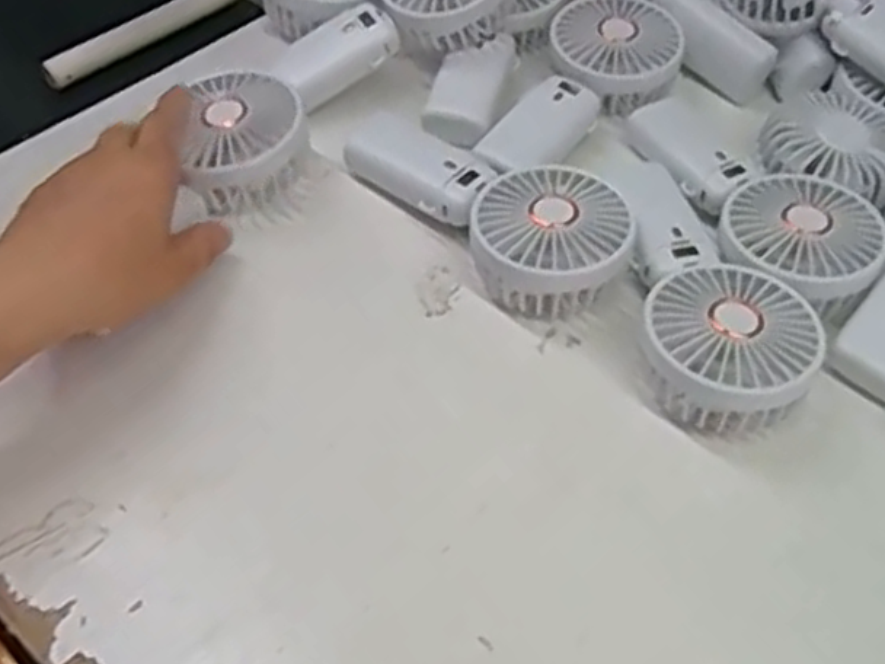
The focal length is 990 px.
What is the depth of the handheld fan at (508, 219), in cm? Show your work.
Endpoints: (347, 165), (634, 248)
True span ≈ 16.8 cm
Span in pixels = √((634 − 347)² + (248 − 165)²) = 299 px
Depth = focal length × true span ÷ span in pixels = 990 × 16.8 ÷ 299 = 55.6 cm
